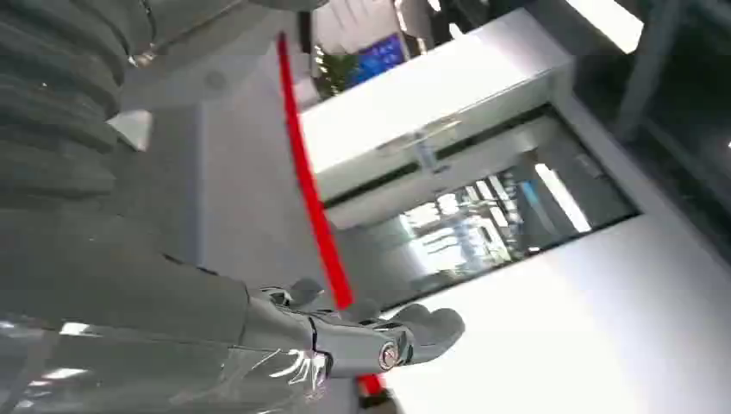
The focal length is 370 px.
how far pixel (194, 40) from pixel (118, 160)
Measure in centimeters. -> 65.2 centimeters
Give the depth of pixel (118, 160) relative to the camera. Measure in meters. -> 1.673 meters
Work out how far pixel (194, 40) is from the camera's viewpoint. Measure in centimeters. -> 150.9 centimeters
